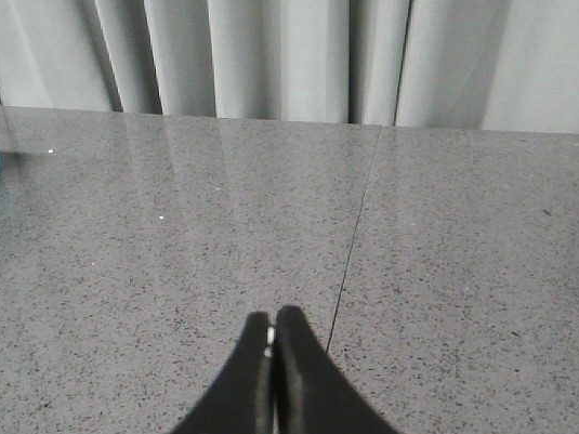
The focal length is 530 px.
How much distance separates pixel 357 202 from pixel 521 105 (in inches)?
11.19

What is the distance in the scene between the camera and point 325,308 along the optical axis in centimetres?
40.1

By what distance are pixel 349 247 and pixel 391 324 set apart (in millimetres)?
96

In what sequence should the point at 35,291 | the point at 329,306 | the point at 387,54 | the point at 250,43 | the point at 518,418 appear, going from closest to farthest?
the point at 518,418 < the point at 329,306 < the point at 35,291 < the point at 387,54 < the point at 250,43

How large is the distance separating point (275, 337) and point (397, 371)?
0.271 meters

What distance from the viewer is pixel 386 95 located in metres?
0.670

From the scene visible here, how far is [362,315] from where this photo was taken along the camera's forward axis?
39.3cm

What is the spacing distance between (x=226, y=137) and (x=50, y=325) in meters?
0.343

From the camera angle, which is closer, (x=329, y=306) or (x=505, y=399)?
(x=505, y=399)

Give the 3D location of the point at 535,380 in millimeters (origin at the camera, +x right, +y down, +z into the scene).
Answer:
(152, 101, 341)

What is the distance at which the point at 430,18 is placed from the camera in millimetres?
610

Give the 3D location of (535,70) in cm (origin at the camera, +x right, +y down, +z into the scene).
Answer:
(28.8, -17.2, 63.8)

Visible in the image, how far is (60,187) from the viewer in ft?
1.890

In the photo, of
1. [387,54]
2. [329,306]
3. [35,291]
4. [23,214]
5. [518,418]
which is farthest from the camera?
[387,54]

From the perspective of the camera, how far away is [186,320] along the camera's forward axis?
1.294 ft

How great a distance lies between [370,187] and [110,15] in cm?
42.9

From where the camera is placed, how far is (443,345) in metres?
0.367

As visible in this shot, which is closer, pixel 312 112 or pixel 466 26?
pixel 466 26

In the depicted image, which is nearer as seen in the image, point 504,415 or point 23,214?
point 504,415

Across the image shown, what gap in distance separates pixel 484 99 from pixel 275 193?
0.316 metres

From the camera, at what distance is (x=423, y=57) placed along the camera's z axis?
2.088ft

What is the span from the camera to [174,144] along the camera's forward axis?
2.165 ft

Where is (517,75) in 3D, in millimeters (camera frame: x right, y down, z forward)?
(273, -170, 650)
